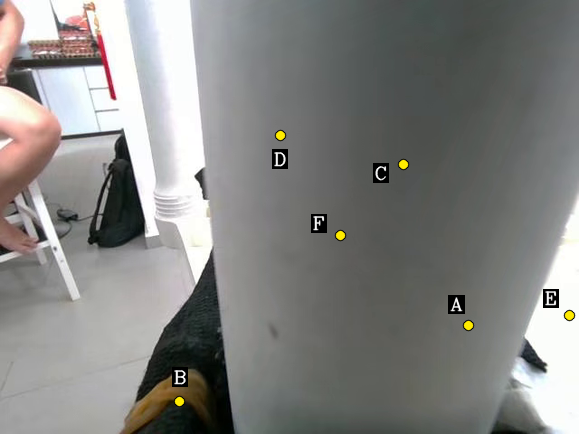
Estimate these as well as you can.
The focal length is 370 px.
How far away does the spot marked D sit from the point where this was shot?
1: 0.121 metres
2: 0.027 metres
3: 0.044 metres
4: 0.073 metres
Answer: 3
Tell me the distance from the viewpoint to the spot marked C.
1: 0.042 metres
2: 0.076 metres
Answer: 1
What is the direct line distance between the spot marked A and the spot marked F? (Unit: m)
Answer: 0.023 metres
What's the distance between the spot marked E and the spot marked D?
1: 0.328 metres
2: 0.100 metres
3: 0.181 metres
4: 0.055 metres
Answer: 1
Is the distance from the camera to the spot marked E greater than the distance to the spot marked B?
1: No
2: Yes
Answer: 2
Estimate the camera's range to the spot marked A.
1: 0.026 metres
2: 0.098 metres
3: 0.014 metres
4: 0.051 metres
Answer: 4
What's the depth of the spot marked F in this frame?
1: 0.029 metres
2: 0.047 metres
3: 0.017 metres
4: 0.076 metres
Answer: 2
